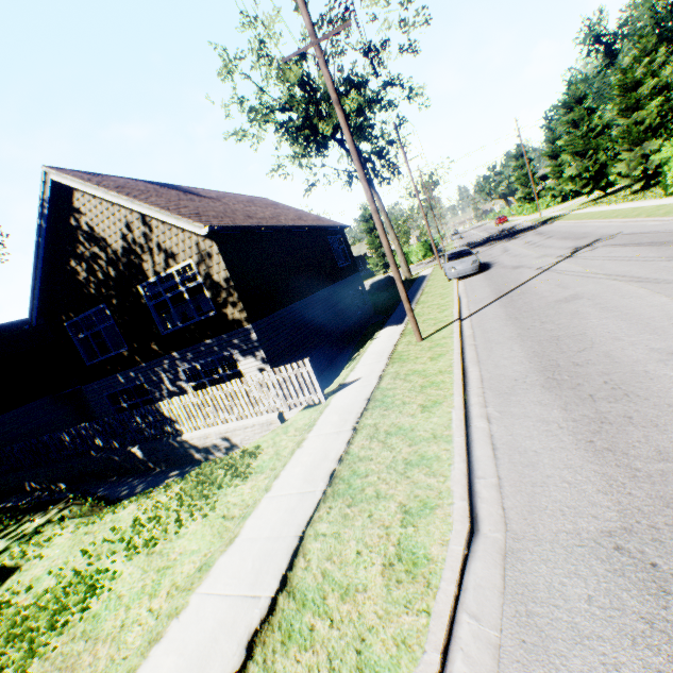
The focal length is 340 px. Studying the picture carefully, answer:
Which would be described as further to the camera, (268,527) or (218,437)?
(218,437)

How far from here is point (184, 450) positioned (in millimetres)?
11260

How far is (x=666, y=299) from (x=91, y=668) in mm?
11362

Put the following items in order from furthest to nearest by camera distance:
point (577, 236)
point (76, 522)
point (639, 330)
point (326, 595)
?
point (577, 236) > point (76, 522) > point (639, 330) > point (326, 595)

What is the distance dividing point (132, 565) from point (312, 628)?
386 cm

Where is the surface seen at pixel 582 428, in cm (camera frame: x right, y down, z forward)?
(328, 124, 453)

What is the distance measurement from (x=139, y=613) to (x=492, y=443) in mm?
5229

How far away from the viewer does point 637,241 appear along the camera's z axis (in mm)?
12844

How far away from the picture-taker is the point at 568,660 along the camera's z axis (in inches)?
93.4

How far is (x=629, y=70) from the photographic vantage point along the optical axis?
2530 cm

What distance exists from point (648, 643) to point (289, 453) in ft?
18.0

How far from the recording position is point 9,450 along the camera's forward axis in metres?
15.0

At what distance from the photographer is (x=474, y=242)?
45.0m

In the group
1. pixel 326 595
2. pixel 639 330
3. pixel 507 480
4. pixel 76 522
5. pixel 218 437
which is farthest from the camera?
pixel 218 437

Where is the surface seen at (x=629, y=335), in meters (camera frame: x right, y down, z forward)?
(5.53, -0.02, 6.39)

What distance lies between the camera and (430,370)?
27.0ft

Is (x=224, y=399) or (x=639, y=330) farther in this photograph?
(x=224, y=399)

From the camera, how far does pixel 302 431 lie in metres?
7.93

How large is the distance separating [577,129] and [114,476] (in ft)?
159

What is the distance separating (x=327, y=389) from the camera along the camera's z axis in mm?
10749

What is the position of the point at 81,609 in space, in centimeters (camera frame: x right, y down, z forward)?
(-359, 384, 479)

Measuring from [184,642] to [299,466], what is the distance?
9.57ft
